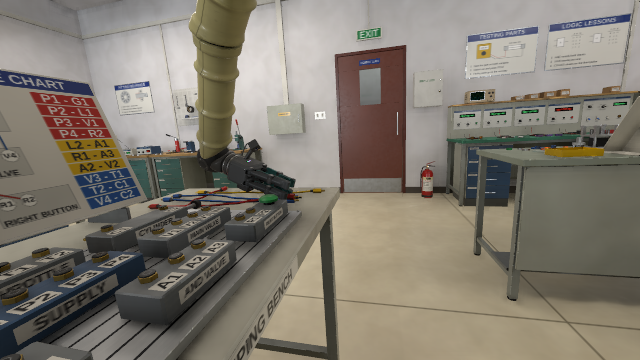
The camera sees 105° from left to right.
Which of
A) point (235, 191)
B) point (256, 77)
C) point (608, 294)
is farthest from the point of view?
point (256, 77)

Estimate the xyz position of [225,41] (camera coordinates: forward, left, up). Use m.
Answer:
(0.427, 0.163, 0.239)

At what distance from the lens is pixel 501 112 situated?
3141 millimetres

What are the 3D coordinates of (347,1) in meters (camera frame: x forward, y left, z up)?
(3.467, -0.385, 2.497)

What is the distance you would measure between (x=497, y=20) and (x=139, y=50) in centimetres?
554.6

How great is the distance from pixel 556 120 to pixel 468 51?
1.364 meters

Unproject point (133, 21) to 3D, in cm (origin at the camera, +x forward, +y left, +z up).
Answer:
(426.0, 320.5, 272.4)

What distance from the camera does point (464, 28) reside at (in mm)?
3225

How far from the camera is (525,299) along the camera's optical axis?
4.582ft

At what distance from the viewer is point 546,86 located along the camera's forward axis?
315.3 cm

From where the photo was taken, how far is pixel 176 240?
0.397 metres

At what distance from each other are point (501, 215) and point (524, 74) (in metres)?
1.930

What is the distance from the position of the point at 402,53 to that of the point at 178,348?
12.966 feet

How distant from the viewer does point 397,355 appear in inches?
43.34

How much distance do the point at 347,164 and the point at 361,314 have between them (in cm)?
275.1

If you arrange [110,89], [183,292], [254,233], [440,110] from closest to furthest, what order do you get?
1. [183,292]
2. [254,233]
3. [440,110]
4. [110,89]

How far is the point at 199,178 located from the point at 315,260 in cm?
310.6

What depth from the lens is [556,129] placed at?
10.015ft

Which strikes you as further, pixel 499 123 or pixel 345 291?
pixel 499 123

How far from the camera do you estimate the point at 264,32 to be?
3.804 m

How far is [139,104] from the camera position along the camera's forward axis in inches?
179.25

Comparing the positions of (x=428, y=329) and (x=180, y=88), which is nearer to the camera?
(x=428, y=329)

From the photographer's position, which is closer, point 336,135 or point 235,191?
point 235,191
